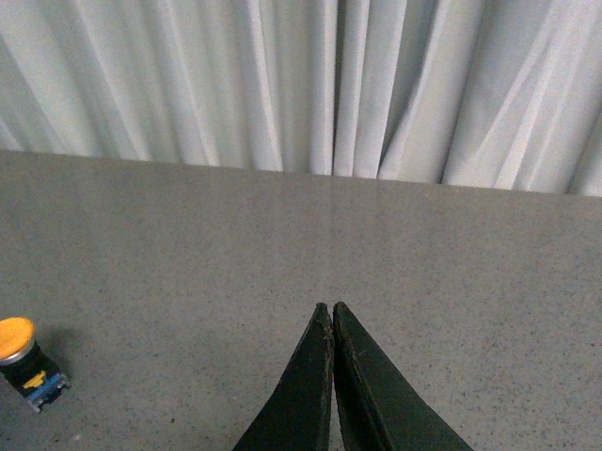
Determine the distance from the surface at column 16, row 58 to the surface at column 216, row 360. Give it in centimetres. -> around 62.0 centimetres
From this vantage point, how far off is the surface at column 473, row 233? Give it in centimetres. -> around 48.1 centimetres
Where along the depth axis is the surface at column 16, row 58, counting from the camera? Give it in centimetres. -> around 60.9 centimetres
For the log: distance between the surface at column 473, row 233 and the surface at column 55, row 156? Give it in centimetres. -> around 76.1 centimetres
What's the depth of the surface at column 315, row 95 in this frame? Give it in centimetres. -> around 54.1 centimetres
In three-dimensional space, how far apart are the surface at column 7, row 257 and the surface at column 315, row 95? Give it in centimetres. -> around 46.0 centimetres
